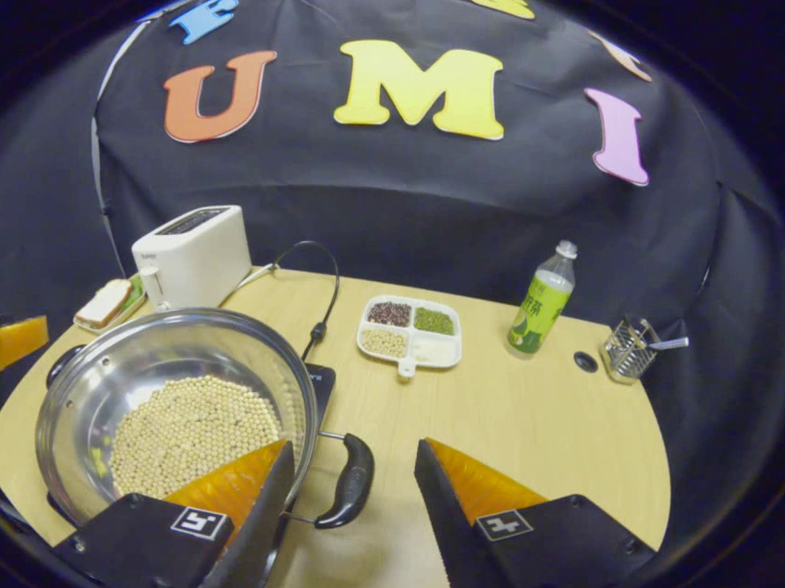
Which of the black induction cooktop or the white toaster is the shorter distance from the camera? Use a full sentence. When the black induction cooktop and the white toaster are compared by distance to the camera, the closer is the black induction cooktop.
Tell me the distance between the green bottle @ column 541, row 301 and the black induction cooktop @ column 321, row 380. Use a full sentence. The distance separating the green bottle and the black induction cooktop is roughly 32.6 cm.
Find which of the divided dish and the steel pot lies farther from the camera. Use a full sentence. From the camera's viewpoint, the farther of the divided dish and the steel pot is the divided dish.
